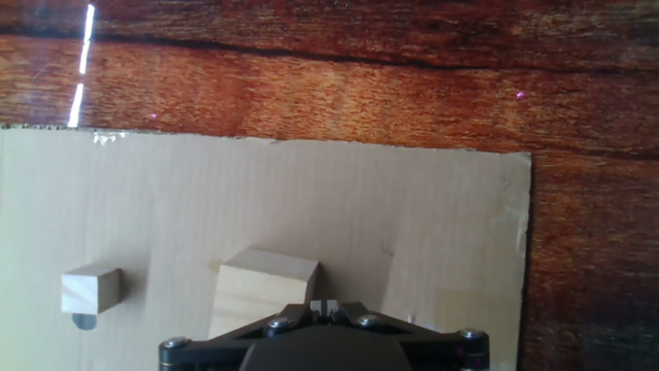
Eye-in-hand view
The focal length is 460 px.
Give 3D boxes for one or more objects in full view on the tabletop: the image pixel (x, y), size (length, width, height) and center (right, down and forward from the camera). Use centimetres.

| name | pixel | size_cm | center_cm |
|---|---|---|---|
| small wooden cube | [87, 290] | [3.4, 3.2, 3.1] | [-18.2, 7.9, 36.6] |

